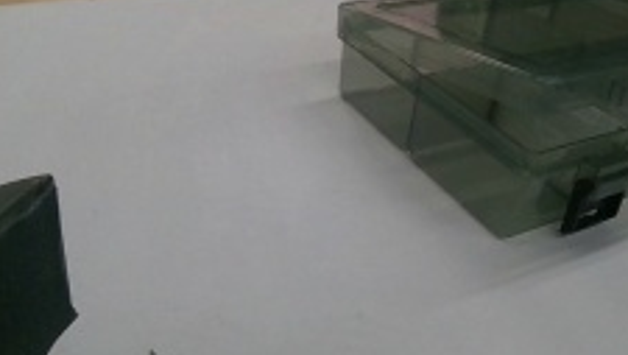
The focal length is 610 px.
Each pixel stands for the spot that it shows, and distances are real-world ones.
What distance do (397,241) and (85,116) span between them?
6.32 inches

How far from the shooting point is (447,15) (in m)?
0.327

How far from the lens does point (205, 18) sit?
0.394 meters

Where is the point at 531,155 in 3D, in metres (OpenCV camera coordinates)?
(0.075, -0.008, 0.211)

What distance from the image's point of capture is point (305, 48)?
0.364m

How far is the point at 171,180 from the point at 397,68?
0.107m

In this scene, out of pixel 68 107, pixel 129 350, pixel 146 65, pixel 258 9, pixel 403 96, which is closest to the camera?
pixel 129 350

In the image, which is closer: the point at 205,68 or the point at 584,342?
the point at 584,342

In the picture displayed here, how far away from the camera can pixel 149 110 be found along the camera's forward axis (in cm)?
29.4

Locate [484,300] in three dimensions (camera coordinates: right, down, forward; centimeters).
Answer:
(5.9, 4.2, 21.0)

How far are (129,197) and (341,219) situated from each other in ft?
0.277

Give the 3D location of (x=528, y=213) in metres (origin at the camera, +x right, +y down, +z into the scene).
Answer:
(0.080, 0.014, 0.229)

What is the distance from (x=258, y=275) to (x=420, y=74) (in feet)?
0.356

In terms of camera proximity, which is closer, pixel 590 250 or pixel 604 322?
pixel 604 322

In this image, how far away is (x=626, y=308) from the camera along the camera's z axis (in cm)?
21.2

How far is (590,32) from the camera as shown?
34.1 cm

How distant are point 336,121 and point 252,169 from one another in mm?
58

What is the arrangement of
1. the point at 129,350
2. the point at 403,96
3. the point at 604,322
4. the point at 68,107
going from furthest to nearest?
the point at 68,107 > the point at 403,96 > the point at 604,322 > the point at 129,350

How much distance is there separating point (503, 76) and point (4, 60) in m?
0.260

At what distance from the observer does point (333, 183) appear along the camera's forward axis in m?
0.257

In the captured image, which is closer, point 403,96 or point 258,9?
point 403,96

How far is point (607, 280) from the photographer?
223mm

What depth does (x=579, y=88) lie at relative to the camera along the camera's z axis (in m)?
0.208
